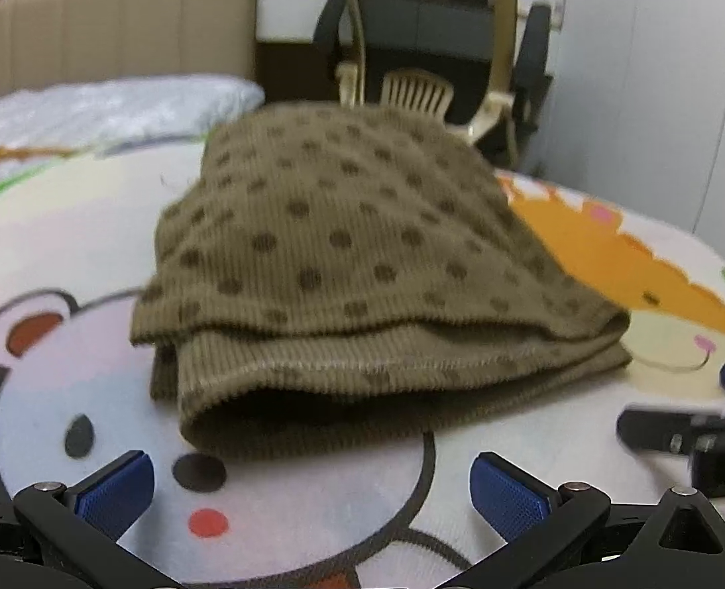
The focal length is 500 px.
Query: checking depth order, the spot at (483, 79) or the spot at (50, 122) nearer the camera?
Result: the spot at (50, 122)
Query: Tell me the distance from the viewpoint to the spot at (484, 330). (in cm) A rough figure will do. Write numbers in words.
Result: nineteen centimetres
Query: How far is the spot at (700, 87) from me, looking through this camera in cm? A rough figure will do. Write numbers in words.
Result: seventy-five centimetres
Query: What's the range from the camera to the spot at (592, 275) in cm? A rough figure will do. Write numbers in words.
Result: thirty-one centimetres
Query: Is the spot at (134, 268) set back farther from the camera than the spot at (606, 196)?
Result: no
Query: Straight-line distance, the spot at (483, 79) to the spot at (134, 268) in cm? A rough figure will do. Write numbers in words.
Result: one hundred two centimetres
